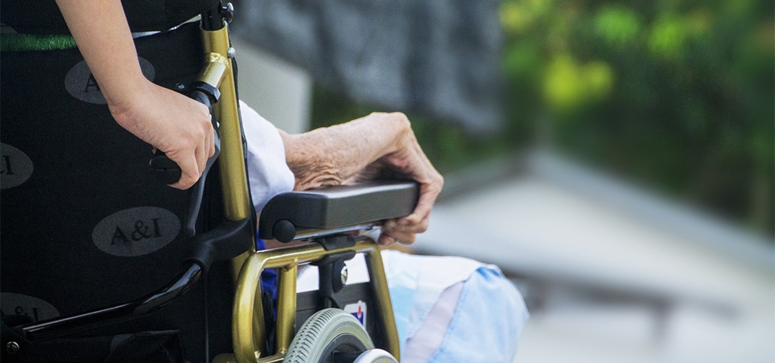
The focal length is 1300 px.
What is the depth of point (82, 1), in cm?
110.6
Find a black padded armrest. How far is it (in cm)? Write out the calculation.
Pixel: (335, 207)
Edge pixels: (258, 223), (417, 193)
Size in pixels = √((417 - 258)² + (223 - 193)²) = 162 px
Actual size ≈ 17.0 cm
Distance = focal length · actual size / size in pixels = 1300 · 17.0 / 162 = 136.4 cm
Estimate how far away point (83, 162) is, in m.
1.248
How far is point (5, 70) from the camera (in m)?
1.226
